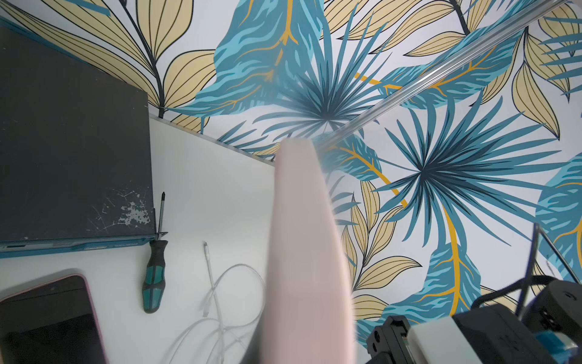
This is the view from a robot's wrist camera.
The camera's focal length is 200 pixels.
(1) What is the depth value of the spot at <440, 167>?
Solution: approx. 62.7 cm
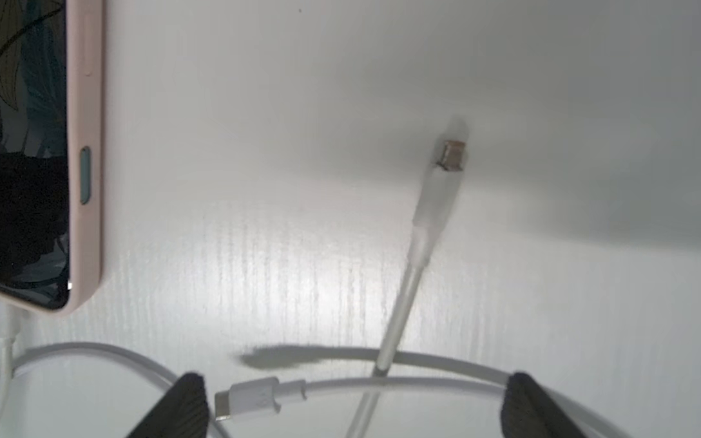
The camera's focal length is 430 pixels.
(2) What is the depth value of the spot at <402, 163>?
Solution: approx. 12.6 cm
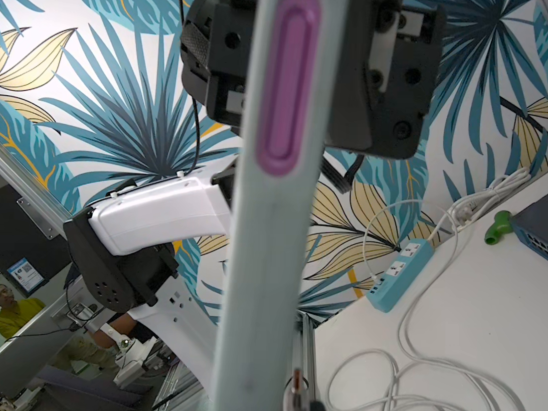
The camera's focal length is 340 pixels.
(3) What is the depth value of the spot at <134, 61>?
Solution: approx. 68.0 cm
